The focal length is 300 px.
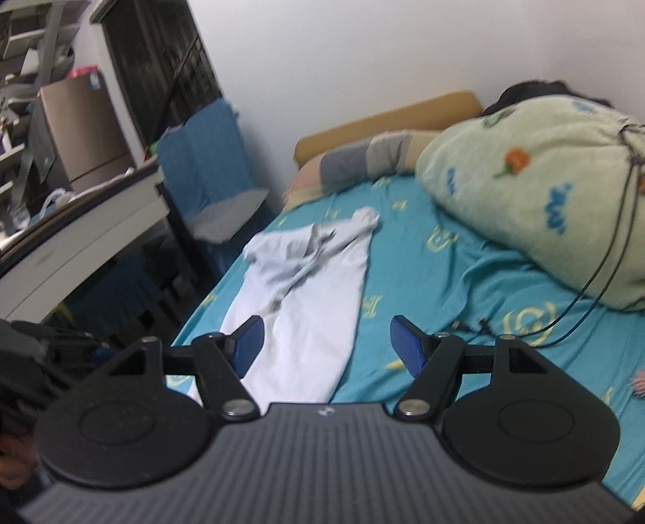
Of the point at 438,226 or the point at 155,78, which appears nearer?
the point at 438,226

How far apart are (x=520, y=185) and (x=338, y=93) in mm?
1131

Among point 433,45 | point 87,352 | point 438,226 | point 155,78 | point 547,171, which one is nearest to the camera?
point 87,352

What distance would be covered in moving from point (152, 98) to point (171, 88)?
22.3 cm

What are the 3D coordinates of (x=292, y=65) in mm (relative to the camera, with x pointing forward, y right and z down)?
(1241, -164, -887)

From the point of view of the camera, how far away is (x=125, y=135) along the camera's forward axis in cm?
175.7

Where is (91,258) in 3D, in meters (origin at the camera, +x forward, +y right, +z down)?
(0.674, -0.683, 0.024)

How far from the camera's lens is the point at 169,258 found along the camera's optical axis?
1304 mm

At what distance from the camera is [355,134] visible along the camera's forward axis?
1211mm

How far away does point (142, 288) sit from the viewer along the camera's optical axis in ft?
3.959

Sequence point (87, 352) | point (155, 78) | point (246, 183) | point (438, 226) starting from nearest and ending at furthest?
point (87, 352) → point (438, 226) → point (246, 183) → point (155, 78)

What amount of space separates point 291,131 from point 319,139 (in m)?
0.217

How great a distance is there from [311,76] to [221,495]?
1.489 meters

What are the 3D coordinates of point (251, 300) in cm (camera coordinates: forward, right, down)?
(51.9, -13.3, 9.1)

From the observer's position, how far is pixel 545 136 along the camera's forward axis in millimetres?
320

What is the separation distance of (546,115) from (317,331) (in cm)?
48.4

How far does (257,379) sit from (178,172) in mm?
1610

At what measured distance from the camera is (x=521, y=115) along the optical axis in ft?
1.196

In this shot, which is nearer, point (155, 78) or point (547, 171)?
point (547, 171)

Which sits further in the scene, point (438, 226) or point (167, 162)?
point (167, 162)

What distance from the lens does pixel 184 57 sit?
1420 millimetres

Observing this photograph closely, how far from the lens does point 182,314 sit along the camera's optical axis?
4.876 ft

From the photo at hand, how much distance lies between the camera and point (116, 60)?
60.47 inches
